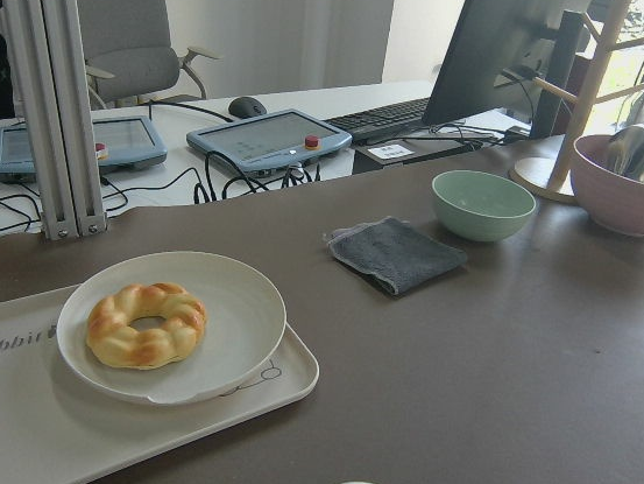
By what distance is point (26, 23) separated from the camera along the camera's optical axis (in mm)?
495

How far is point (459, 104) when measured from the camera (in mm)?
1083

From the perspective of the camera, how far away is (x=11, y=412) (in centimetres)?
41.2

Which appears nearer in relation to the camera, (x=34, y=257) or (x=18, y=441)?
(x=18, y=441)

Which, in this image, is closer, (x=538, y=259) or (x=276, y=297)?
(x=276, y=297)

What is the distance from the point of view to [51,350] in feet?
1.55

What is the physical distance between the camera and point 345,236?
27.01 inches

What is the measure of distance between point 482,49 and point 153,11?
5.557 feet

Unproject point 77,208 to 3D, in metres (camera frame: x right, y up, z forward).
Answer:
(-0.275, 0.038, 0.607)

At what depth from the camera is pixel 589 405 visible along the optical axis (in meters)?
0.49

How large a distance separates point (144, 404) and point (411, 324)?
273 mm

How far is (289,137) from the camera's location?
3.908 ft

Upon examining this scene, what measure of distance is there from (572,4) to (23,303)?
3.912ft

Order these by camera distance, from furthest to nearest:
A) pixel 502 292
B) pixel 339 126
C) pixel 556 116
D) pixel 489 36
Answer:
pixel 339 126 → pixel 556 116 → pixel 489 36 → pixel 502 292

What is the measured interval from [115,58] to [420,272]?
197.6 centimetres

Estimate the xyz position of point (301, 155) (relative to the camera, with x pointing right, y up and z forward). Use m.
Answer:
(-0.043, 0.177, 1.113)

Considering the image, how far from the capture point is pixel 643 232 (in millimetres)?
766
